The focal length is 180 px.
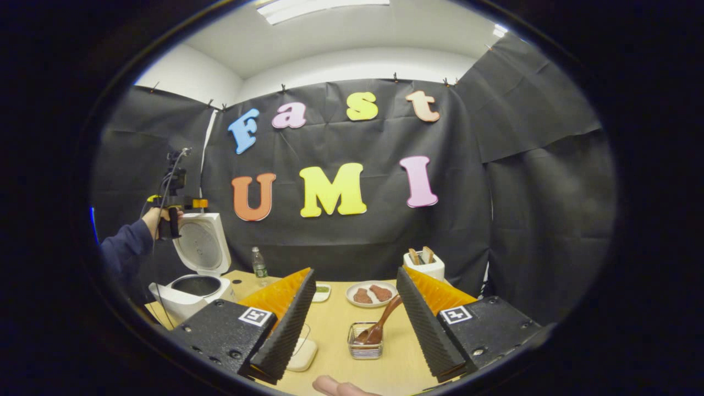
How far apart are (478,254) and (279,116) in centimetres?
156.7

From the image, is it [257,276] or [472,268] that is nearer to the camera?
[257,276]

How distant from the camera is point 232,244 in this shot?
0.83m

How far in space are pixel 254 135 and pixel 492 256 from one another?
171.1cm

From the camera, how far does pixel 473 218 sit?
822 millimetres

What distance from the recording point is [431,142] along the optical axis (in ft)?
2.96

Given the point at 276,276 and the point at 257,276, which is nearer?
the point at 257,276

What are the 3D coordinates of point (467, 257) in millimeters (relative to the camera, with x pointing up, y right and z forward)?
(-363, 650, 812)

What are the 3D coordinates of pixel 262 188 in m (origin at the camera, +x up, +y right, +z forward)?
(0.080, -0.519, 0.907)

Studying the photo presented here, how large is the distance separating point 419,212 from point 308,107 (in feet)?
3.25

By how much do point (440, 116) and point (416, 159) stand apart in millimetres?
440

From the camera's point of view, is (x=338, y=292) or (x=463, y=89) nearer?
(x=338, y=292)

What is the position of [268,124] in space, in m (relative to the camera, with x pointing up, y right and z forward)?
(0.572, -0.559, 0.948)

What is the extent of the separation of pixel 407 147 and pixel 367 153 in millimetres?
232

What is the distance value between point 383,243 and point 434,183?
450mm

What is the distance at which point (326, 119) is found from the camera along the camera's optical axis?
3.177 feet

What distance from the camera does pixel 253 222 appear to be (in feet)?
2.88

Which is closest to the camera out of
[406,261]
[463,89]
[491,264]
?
[406,261]

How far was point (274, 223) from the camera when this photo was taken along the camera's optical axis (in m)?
0.90

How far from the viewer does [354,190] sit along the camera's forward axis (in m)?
0.92

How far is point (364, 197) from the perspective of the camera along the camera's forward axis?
0.91 meters

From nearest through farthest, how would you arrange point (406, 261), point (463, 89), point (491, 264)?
1. point (406, 261)
2. point (491, 264)
3. point (463, 89)

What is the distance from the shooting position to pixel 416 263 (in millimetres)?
560
